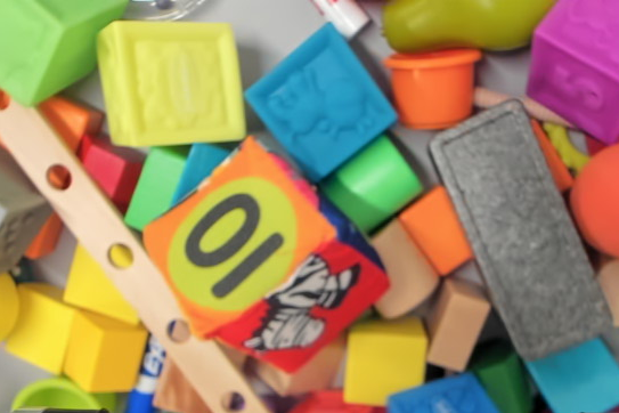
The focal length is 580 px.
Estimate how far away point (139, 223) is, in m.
0.307
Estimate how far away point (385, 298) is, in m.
0.326
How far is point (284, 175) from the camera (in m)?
0.260
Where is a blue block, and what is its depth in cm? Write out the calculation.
Location: (320, 103)
Edge pixels: (286, 58), (358, 151)
Size in the image = sqrt((358 - 286)^2 + (151 - 58)^2) = 118 px
Physical size: about 5.5 cm
Distance from the camera = focal length * physical size / size in the image = 580 * 5.5 / 118 = 27.0 cm
